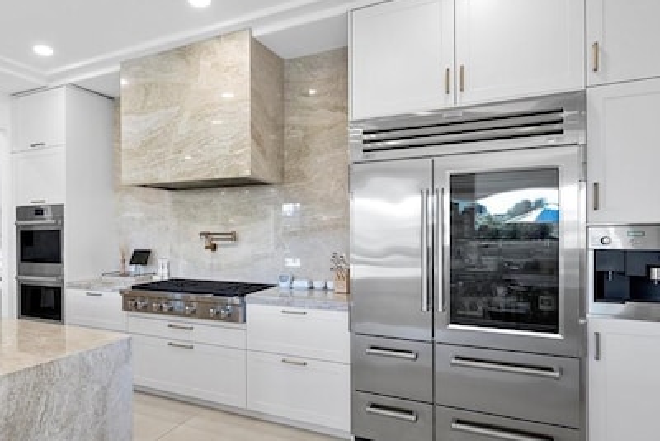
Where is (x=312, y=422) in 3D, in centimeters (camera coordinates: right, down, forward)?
(-13, 129, 278)

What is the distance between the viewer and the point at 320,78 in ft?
11.4

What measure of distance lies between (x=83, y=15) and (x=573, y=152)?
3014 millimetres

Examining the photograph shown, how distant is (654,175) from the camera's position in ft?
7.31

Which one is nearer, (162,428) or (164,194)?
(162,428)

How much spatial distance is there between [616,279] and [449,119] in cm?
111

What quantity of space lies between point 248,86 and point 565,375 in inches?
98.9

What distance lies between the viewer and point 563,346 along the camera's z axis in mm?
2316

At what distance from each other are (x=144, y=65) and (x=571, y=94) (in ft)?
9.50

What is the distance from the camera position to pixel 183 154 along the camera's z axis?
3.17m

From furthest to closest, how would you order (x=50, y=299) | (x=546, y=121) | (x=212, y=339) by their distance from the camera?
(x=50, y=299) > (x=212, y=339) > (x=546, y=121)

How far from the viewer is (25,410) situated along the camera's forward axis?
123 centimetres

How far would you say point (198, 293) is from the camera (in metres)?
3.07

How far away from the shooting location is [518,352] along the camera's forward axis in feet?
7.81

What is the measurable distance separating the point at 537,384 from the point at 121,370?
199 centimetres

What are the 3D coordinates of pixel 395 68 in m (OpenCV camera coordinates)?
(0.35, -0.88, 2.63)

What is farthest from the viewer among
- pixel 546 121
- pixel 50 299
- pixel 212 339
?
pixel 50 299

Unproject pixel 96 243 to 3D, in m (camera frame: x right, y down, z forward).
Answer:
(-2.32, 0.23, 3.98)

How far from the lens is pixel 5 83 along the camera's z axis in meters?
3.58

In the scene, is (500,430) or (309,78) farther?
(309,78)

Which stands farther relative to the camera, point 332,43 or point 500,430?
point 332,43

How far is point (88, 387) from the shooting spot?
146 centimetres

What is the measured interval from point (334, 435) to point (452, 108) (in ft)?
6.86
